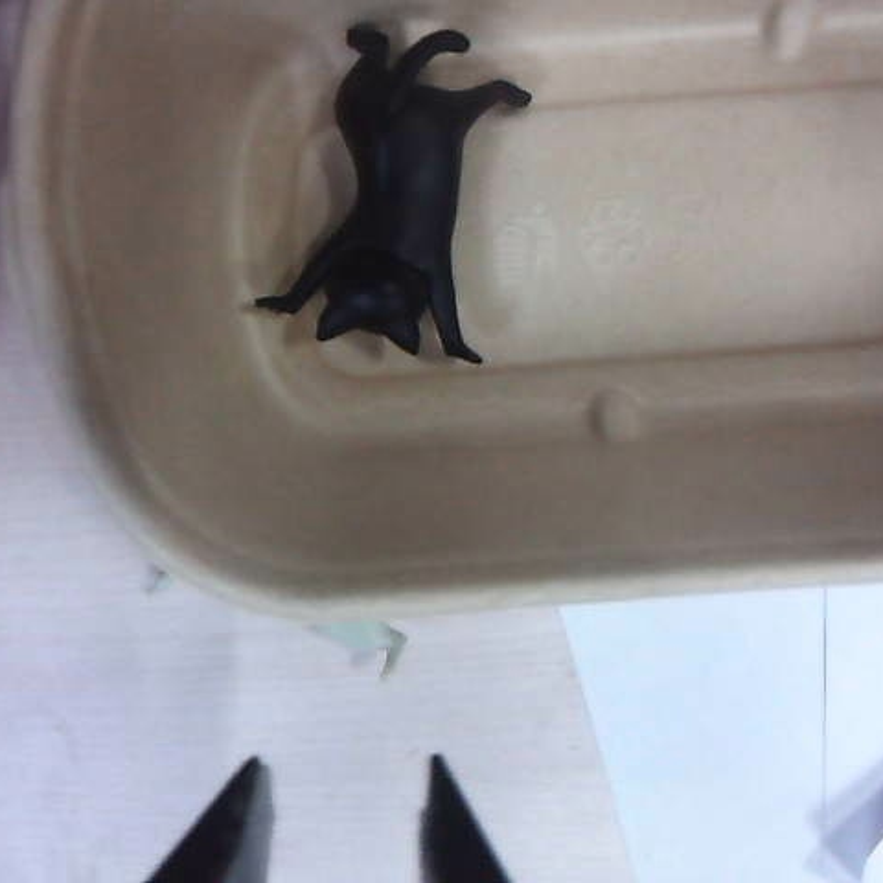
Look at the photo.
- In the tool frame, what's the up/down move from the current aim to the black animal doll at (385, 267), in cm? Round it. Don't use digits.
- up by three centimetres
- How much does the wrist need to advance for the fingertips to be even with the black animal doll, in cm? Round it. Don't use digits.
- nine centimetres
